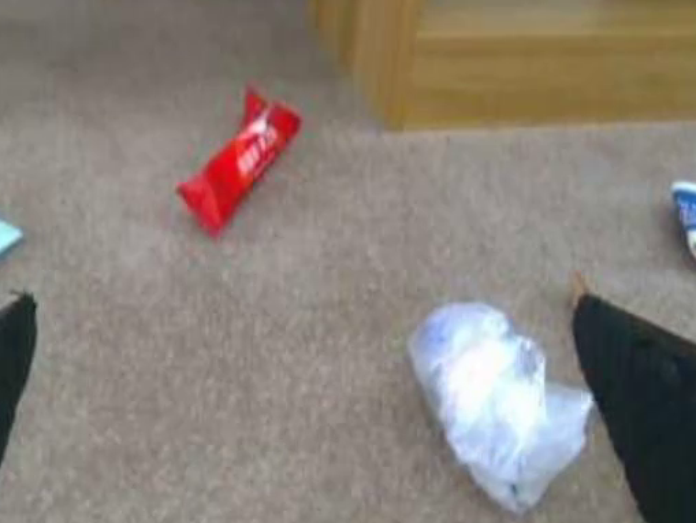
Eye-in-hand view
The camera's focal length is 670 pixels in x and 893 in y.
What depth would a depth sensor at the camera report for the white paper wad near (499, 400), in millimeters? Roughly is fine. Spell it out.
four hundred twenty millimetres

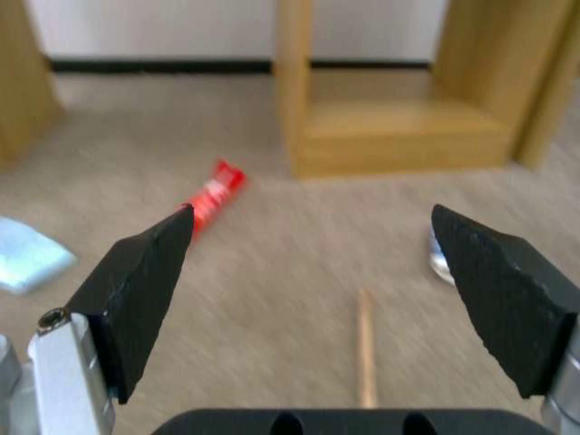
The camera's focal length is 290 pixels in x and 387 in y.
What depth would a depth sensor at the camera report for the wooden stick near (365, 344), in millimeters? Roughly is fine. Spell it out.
three hundred ninety-nine millimetres

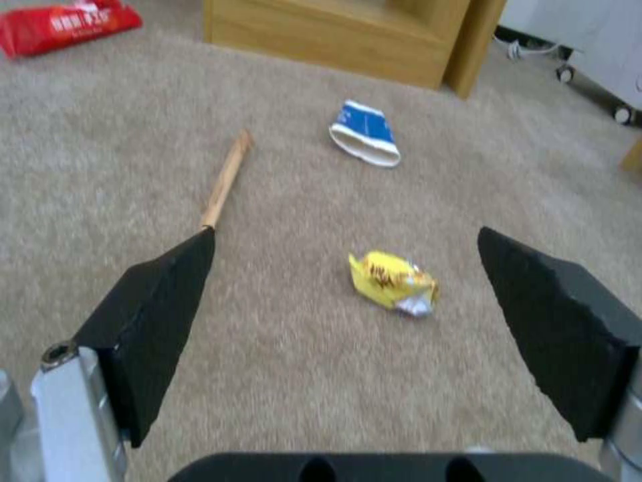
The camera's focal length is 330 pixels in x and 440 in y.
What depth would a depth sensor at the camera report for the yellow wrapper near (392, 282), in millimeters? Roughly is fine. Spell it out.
three hundred fifty-one millimetres

